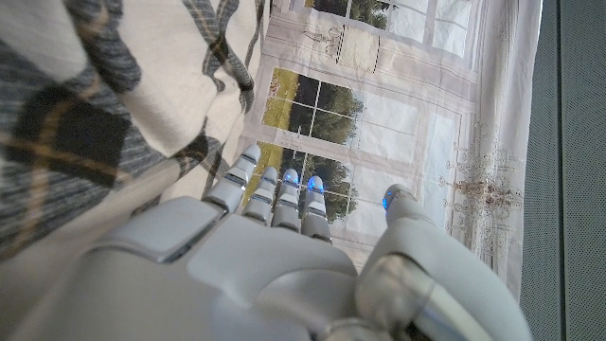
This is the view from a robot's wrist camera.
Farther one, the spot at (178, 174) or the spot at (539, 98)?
spot at (539, 98)
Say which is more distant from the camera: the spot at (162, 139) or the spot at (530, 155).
spot at (530, 155)
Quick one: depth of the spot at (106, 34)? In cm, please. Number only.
9.7
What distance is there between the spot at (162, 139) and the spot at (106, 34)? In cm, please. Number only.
7.2
